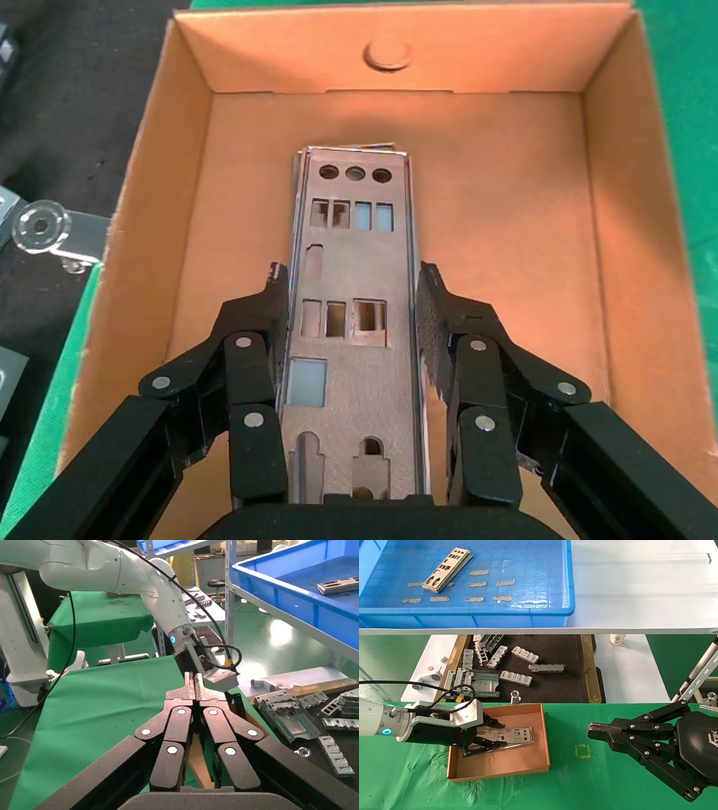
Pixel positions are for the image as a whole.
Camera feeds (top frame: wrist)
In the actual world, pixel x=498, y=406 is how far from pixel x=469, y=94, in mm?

approximately 179 mm

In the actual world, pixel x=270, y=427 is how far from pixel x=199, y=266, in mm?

approximately 146 mm

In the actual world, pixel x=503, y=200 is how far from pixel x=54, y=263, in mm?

approximately 280 mm

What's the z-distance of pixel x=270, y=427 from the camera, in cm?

approximately 9 cm

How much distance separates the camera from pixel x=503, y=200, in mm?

approximately 223 mm

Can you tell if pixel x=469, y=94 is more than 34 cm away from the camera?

nope

